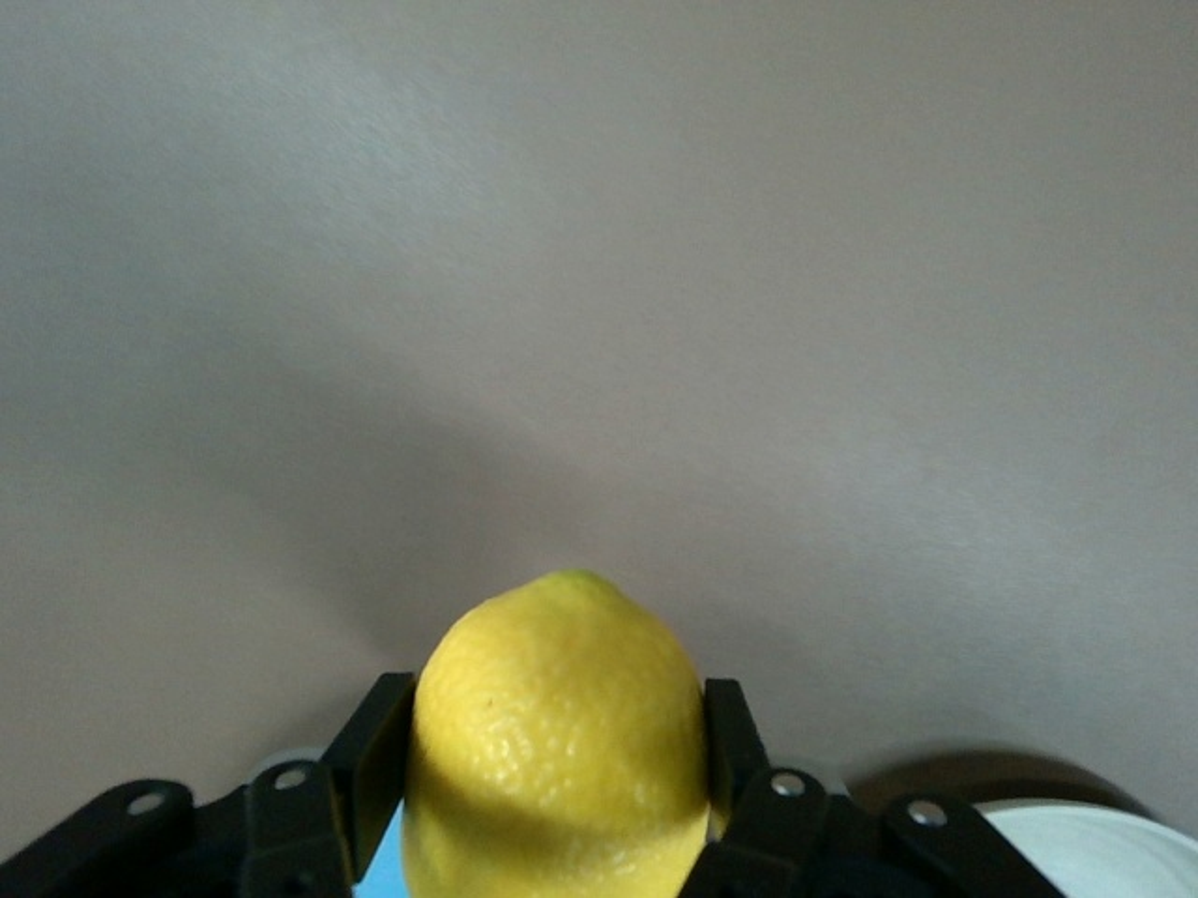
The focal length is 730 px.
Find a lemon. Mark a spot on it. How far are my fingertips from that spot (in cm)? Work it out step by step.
Where the fingertips would meet: pixel (559, 731), depth ≈ 16.4 cm
Lemon: pixel (555, 739), depth ≈ 12.2 cm
Ahead = object depth - fingertip depth = 12.2 - 16.4 = -4.2 cm
Right of the fingertips ≈ 0.2 cm
Down from the fingertips ≈ -1.4 cm
Distance = √(ahead² + right² + down²) = √((-4.2)² + 0.2² + (-1.4)²) = 4.4 cm
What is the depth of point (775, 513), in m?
0.256
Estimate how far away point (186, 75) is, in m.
0.241
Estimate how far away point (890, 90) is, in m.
0.239
